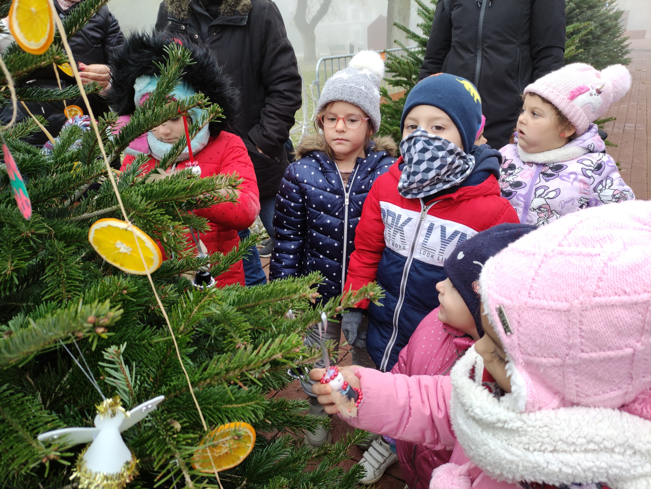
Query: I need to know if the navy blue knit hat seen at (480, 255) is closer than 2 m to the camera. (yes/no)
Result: Yes.
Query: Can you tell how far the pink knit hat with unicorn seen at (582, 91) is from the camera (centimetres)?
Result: Roughly 148.7 cm from the viewpoint.
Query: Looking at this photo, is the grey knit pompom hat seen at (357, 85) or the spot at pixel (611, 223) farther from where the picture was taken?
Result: The grey knit pompom hat seen at (357, 85) is the farther one.
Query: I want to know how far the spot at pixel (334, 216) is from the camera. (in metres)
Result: I'd estimate 1.468 m.
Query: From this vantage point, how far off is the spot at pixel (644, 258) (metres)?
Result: The depth is 0.682 m.
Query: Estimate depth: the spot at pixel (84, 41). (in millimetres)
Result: It's roughly 1749 mm from the lens.
